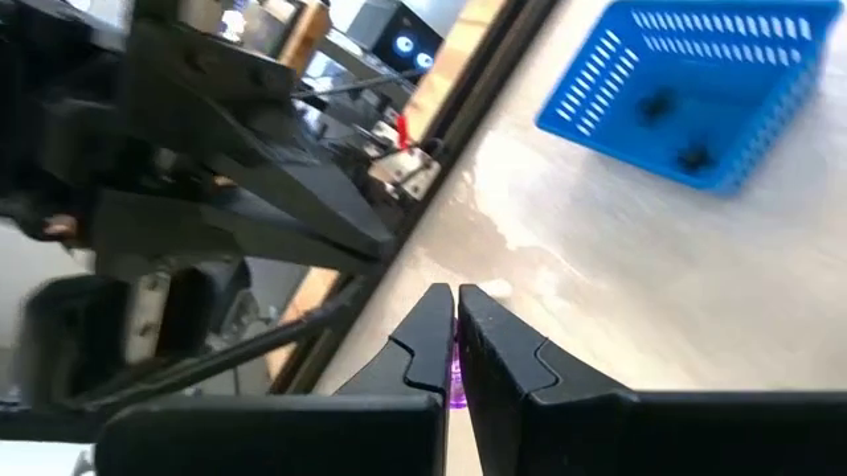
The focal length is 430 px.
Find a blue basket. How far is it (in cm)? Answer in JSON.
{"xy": [710, 86], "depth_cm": 30.6}
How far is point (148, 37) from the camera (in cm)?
10.3
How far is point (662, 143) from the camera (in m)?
0.319
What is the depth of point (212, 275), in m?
0.176
